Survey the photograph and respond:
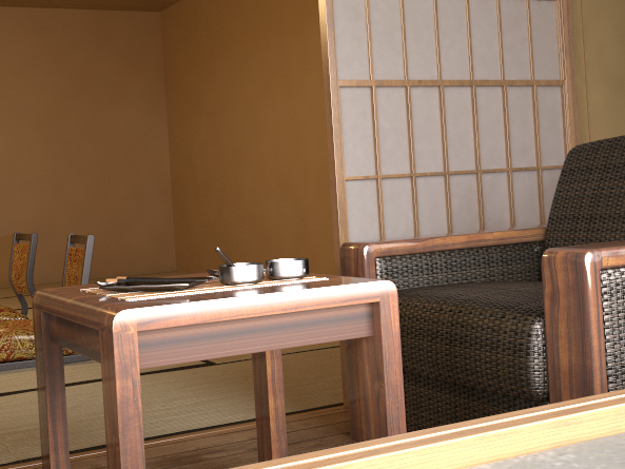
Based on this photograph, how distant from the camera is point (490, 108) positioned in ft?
14.1

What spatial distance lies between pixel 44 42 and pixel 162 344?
7.35 meters

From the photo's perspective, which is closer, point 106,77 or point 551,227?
point 551,227

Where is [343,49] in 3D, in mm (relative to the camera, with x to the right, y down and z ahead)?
(125, -764, 3841)

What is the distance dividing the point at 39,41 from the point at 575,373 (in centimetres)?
735

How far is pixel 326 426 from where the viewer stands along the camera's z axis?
270cm

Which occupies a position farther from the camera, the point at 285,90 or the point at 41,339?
the point at 285,90

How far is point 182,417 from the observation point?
288cm

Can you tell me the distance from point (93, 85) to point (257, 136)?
2125 mm

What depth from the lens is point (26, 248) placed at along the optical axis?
5.19m

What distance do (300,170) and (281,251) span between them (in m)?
0.70

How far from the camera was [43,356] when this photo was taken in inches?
73.1

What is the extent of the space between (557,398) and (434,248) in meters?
0.74

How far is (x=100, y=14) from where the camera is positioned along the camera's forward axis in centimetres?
853

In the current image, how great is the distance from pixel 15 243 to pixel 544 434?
475 centimetres

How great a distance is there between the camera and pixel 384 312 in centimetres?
170

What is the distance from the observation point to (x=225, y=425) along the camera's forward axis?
2760 millimetres

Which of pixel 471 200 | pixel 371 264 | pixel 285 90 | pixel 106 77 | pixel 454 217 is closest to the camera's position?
pixel 371 264

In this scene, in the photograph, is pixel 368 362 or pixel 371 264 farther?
pixel 371 264

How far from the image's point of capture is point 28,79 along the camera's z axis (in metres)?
8.20

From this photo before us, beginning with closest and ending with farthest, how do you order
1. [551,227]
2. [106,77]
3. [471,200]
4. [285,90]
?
[551,227], [471,200], [285,90], [106,77]

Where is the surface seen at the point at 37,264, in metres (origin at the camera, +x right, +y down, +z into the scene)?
(-2.47, 0.27, 8.26)

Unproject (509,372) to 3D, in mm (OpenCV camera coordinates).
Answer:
(395, 277, 1933)
